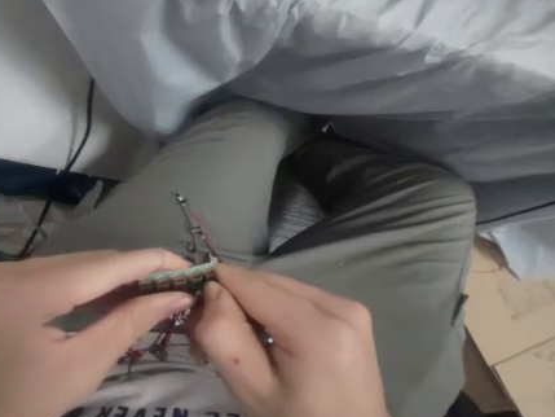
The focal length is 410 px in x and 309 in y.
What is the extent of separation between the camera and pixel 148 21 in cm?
28.1

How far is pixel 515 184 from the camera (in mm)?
700

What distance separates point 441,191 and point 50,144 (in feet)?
1.853

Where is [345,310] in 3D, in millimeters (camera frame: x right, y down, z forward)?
(31, 62, 213)

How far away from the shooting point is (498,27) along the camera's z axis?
1.002 ft

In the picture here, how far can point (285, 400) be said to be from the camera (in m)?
0.193

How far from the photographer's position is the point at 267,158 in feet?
1.844

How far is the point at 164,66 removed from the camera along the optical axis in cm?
34.5

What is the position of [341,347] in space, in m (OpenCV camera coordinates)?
(0.026, 0.075, 0.192)

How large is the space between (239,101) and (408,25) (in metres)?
0.334

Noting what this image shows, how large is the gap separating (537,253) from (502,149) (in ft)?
1.536

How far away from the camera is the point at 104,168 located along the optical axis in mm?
695

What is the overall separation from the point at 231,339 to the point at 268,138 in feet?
1.388

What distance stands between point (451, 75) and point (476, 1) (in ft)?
0.258

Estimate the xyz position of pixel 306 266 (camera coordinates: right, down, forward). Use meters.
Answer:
(0.028, 0.078, 0.459)

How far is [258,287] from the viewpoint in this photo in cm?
21.4

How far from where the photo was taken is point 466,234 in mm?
568
